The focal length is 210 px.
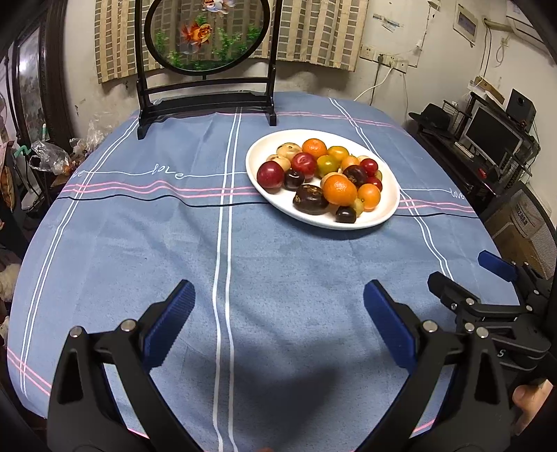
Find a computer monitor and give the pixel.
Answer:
[492,134]

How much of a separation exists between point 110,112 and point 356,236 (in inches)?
59.21

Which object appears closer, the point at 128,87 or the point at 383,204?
the point at 383,204

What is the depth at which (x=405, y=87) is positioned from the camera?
0.986 metres

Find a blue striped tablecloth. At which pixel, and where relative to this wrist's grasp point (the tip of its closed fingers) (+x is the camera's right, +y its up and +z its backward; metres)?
[278, 264], offset (0.001, -0.015, -0.112)

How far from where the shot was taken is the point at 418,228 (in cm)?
29.4

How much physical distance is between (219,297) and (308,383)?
12.3cm

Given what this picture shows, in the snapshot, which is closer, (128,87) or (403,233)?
(403,233)

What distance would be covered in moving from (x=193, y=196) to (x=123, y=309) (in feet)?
0.622

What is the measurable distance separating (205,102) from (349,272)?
0.517 metres

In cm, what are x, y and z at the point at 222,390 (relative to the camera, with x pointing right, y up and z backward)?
(-5.0, -15.3, -14.1)

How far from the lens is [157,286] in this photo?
0.668 feet

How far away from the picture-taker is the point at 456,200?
0.356 metres

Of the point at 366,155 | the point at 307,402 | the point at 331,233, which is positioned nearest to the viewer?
the point at 307,402

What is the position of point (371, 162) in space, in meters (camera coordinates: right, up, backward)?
(0.152, 0.095, -0.316)

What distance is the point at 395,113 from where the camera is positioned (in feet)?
3.689

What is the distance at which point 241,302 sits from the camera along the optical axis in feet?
0.664

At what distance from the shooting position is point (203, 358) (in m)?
0.161

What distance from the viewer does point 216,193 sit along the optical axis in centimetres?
30.8
